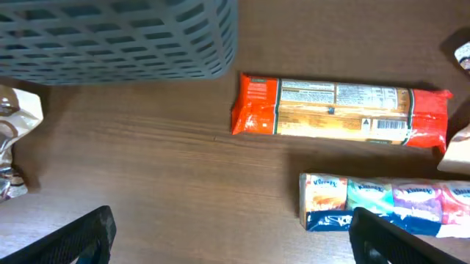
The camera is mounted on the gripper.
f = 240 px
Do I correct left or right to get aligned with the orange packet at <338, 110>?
Right.

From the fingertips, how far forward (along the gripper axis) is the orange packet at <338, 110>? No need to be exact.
0.25 m.

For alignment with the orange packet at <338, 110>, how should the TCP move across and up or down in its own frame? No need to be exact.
Right by 0.15 m; down by 0.04 m.

